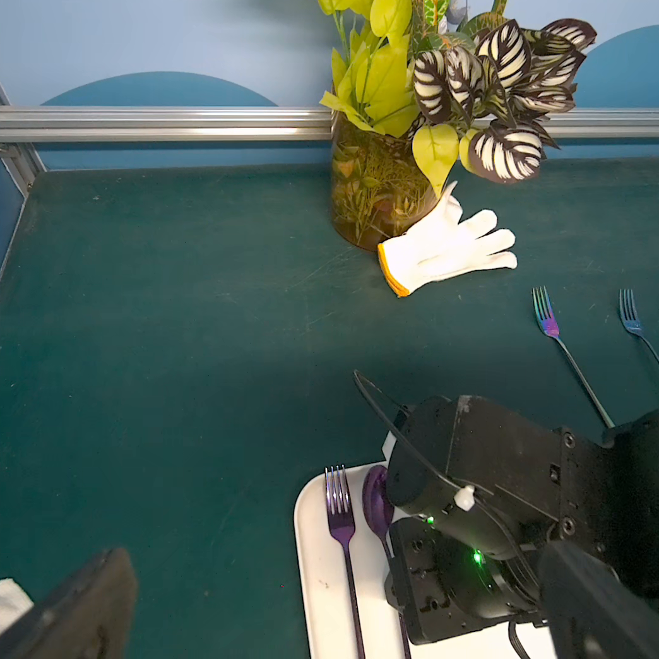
Q1. Could you tell me the side and height adjustment to line the gripper up with the white plastic tray at (321, 560)? In cm, please. Tell me briefly.
A1. Move 1.3cm to the left and 25.1cm down.

Q2. How far away along the pointing direction is the purple fork at (338, 502) from the gripper fingertips? In cm, please. Tell me briefly.
A2. 20.3cm from the fingertips.

Q3. What is the projected distance from the fingertips to the white plastic tray at (321, 560) along the approach direction? In cm, please. Tell me briefly.
A3. Something like 16.9cm.

